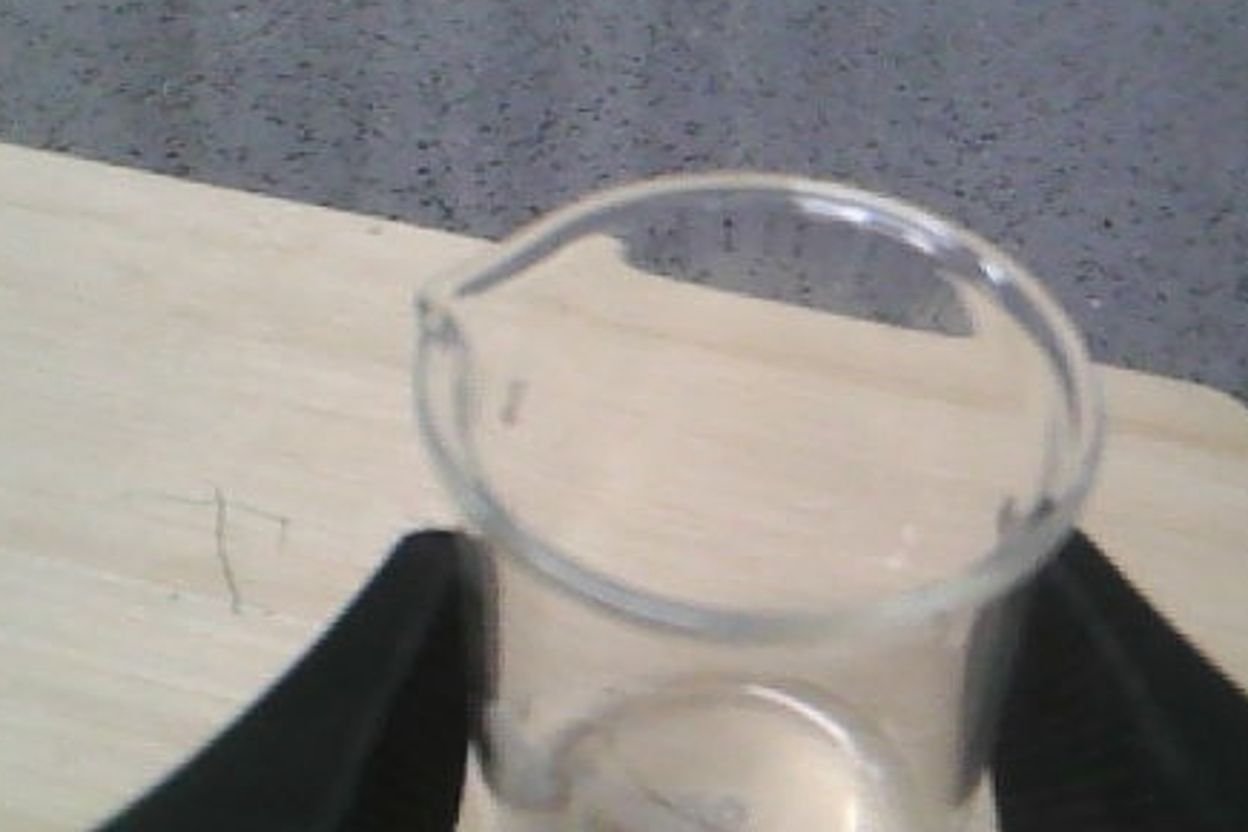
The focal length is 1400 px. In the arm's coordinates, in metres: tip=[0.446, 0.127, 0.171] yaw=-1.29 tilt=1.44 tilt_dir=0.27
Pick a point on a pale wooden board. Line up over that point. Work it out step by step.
Pale wooden board: pixel (124, 454)
Spot straight below the gripper: below the picture
Offset right in the picture: about -0.074 m
Offset up in the picture: about 0.053 m
Picture right, in the arm's axes = (cos(yaw), sin(yaw)) = (cos(-1.29), sin(-1.29)) = (0.277, -0.961)
Picture up, in the arm's axes = (-sin(yaw), cos(yaw)) = (0.961, 0.277)
Move = offset right * picture right + offset up * picture up = -0.074 * (0.277, -0.961) + 0.053 * (0.961, 0.277) = (0.030, 0.086) m
Goal = tip + move = (0.446, 0.127) + (0.030, 0.086) = (0.476, 0.213) m
Length of the move = sqrt(0.030^2 + 0.086^2) = 0.091 m
Lined up before the move (within 0.02 m)? 0.091 >= 0.02, so no
